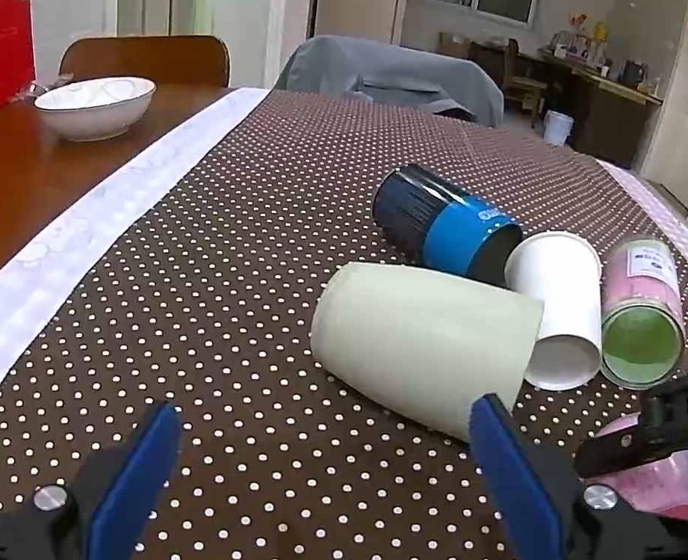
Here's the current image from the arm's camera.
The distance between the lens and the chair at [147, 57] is 34 in.
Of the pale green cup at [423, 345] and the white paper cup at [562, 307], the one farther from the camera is the white paper cup.
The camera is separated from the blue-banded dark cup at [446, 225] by 12 in.
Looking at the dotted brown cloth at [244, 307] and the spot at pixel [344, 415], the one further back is the dotted brown cloth at [244, 307].
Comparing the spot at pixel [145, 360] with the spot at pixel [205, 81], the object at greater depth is the spot at pixel [205, 81].
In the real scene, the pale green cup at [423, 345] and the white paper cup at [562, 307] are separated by 4 in, point to point.
